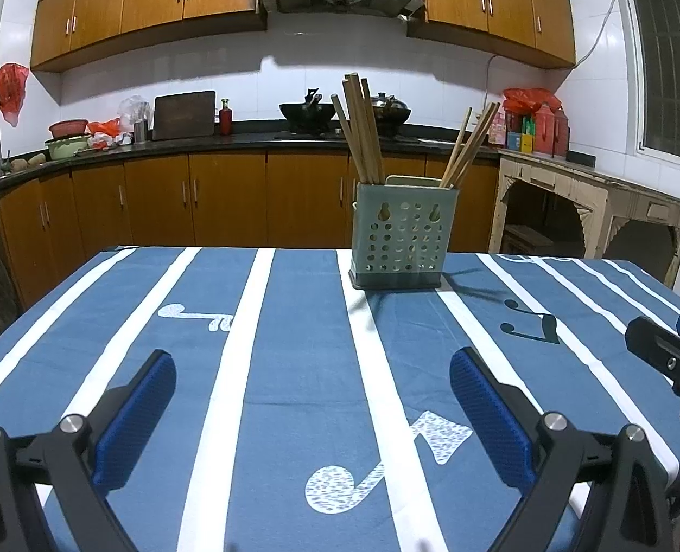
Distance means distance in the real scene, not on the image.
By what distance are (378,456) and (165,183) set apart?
1.61 meters

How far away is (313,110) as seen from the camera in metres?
1.52

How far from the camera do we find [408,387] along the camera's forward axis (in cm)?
28.5

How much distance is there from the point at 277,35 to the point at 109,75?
3.994ft

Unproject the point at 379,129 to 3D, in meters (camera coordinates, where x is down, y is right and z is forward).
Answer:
(-0.783, 0.223, 1.667)

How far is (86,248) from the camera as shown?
1.53 meters

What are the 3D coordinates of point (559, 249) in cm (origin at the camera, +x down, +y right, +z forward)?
(-10.4, 98.6, 125.2)

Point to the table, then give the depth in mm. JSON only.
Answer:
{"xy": [294, 352], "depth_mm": 321}

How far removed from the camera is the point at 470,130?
6.530 ft

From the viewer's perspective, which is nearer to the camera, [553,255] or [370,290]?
[370,290]

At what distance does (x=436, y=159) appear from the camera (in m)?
1.51

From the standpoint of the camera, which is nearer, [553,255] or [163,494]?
[163,494]

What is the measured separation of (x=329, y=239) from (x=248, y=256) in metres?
1.14

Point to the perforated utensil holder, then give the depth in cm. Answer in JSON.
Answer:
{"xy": [400, 238], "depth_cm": 42.9}

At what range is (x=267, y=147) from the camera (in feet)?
4.67

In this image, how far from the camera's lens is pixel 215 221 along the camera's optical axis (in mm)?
1552

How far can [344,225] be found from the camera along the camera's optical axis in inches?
63.97

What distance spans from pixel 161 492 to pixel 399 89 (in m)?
2.20

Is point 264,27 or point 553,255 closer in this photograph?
point 553,255
